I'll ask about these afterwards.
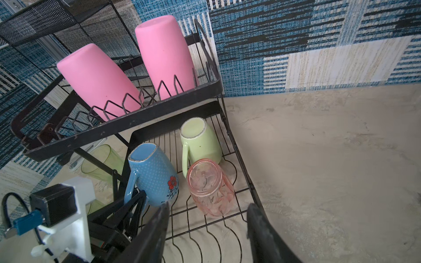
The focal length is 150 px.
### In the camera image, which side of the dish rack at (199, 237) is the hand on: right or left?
Right

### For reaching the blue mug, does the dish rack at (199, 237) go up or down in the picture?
Up

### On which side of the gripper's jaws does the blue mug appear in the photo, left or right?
Left

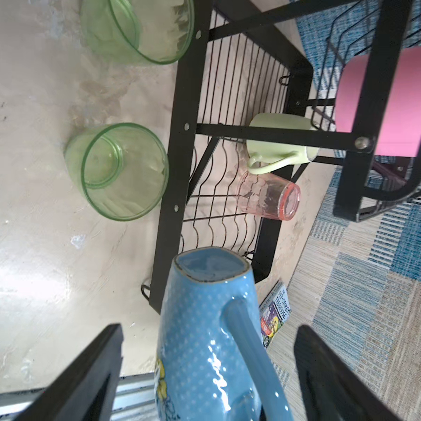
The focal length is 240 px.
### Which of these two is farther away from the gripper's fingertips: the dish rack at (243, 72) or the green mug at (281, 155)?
The dish rack

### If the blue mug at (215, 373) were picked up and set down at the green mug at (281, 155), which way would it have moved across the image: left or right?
Right

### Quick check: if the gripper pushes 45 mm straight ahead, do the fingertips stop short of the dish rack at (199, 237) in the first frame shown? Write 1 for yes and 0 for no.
1

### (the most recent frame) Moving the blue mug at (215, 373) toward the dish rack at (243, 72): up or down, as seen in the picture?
Up

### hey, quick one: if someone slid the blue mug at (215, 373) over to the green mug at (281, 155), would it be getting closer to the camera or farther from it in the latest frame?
Farther

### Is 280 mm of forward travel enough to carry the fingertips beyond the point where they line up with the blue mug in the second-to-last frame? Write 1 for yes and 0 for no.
1

